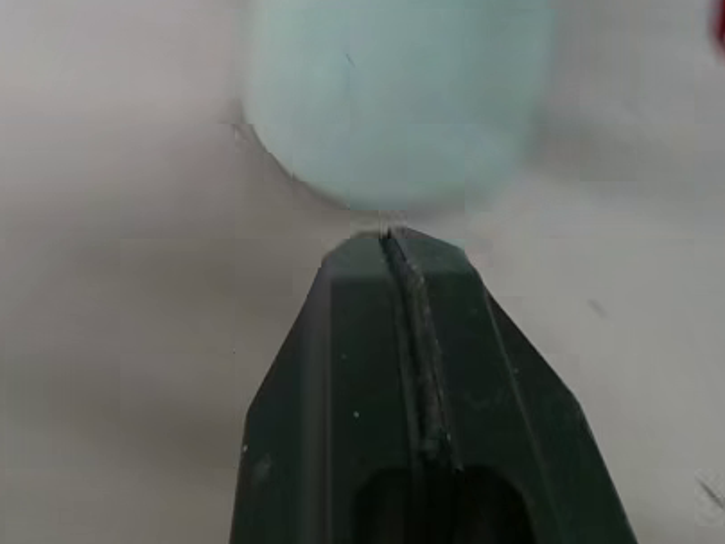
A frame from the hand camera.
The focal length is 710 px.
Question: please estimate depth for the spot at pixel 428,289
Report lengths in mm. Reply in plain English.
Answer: From the viewpoint of this photo, the spot at pixel 428,289 is 73 millimetres away.

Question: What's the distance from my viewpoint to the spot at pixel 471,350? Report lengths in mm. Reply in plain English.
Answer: The spot at pixel 471,350 has a depth from the camera of 68 millimetres.

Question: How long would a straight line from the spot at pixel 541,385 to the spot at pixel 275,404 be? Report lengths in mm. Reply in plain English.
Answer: The spot at pixel 275,404 lies at a distance from the spot at pixel 541,385 of about 25 millimetres.

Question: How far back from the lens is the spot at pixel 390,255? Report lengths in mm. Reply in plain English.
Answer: Looking through the camera, the spot at pixel 390,255 is about 81 millimetres away.

